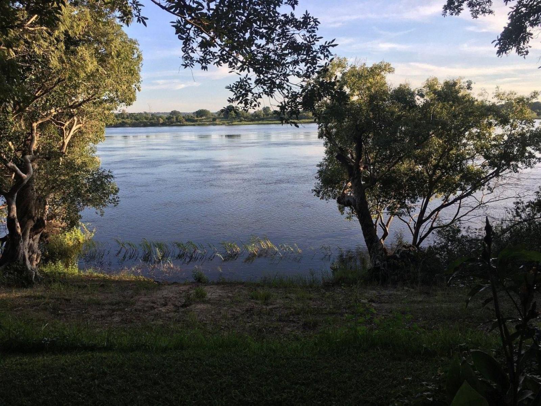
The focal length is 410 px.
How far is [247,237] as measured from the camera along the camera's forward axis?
61.6ft

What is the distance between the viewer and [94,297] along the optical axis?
8.96 m

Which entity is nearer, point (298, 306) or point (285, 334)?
point (285, 334)

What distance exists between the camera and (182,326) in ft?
21.2

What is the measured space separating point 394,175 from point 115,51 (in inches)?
378

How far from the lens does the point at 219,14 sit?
471cm

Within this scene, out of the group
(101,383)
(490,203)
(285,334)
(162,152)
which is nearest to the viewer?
(101,383)

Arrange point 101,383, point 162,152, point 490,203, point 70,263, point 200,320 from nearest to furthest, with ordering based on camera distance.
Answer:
point 101,383, point 200,320, point 70,263, point 490,203, point 162,152

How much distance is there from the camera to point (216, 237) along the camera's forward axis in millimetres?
18906

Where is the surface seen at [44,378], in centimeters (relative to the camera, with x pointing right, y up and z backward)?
(-211, -163, -378)

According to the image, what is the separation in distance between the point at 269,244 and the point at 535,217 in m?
9.68

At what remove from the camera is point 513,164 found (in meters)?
13.8

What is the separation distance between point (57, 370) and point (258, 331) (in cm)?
298

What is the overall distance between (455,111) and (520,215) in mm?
3828

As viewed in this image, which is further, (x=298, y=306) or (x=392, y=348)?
(x=298, y=306)

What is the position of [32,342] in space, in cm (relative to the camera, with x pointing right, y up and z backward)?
(-294, -171, -500)

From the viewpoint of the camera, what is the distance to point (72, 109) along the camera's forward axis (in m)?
12.4

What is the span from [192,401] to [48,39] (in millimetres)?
7962

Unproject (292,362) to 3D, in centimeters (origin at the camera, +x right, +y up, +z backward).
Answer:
(23, -162, -412)

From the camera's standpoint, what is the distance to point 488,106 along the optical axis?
13453mm

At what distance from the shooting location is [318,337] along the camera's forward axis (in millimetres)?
5254

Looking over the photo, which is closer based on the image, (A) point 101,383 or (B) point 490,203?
(A) point 101,383

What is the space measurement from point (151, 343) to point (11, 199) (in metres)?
7.94
